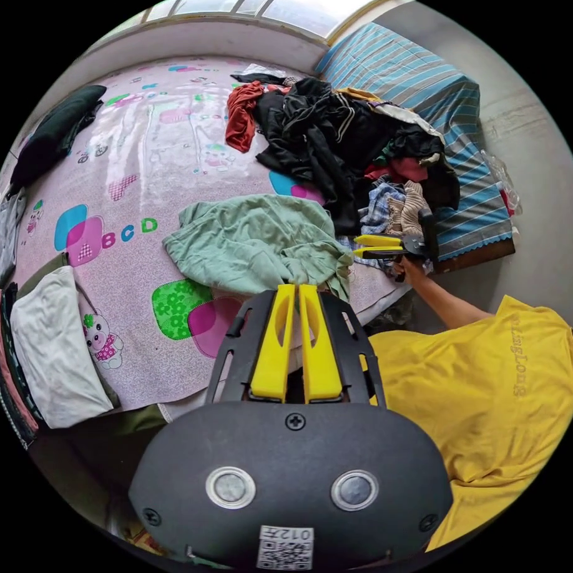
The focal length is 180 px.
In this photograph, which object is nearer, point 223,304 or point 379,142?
point 223,304

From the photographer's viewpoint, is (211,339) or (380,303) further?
(380,303)

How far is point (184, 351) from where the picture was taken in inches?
15.65

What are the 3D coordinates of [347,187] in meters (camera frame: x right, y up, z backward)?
(0.274, 0.444, -0.688)

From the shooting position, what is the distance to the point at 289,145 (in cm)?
61.6

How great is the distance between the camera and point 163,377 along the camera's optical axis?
1.157 feet

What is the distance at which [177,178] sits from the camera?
46.2cm

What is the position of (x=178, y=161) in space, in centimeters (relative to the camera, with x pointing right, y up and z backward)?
(-39.4, 45.1, -47.0)

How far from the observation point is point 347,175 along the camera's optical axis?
71.8 cm

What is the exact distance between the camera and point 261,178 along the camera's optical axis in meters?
0.600

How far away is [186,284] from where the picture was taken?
0.438 meters

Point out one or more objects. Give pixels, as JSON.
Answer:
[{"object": "light green short sleeve", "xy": [250, 243]}, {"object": "red garment", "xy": [241, 112]}, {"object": "yellow shirt", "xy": [487, 384]}, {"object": "pink patterned sheet", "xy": [113, 171]}]

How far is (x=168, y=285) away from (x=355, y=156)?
1092 millimetres

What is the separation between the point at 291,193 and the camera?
635 mm

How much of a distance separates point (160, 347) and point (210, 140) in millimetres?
788

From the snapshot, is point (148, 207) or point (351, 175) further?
point (351, 175)

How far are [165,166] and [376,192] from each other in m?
0.905

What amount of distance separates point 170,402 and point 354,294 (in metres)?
0.721
